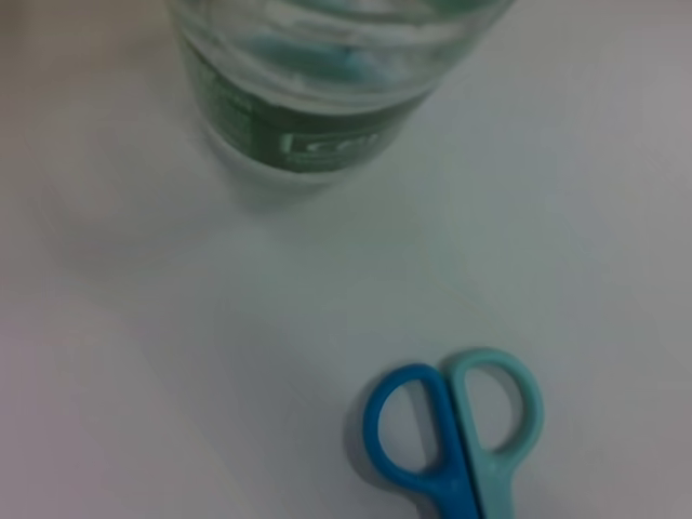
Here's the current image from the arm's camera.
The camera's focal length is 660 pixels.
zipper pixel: not in the image
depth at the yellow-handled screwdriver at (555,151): no yellow-handled screwdriver in this image
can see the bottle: yes
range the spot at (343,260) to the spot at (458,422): 5.8 cm
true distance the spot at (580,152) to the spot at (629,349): 6.2 cm
